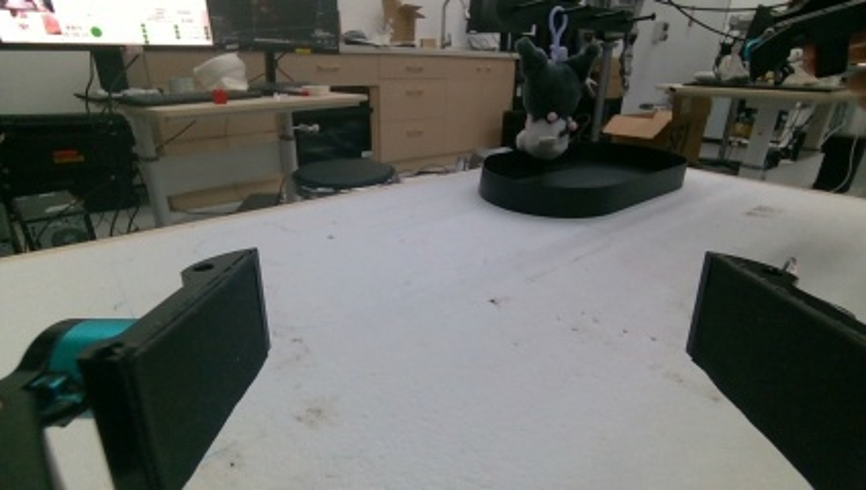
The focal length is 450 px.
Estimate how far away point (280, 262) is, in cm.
31.6
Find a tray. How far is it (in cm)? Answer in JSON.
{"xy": [617, 186], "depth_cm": 42.2}
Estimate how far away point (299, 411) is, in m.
0.184
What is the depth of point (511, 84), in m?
3.389
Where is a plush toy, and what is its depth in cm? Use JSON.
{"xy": [554, 78], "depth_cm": 48.5}
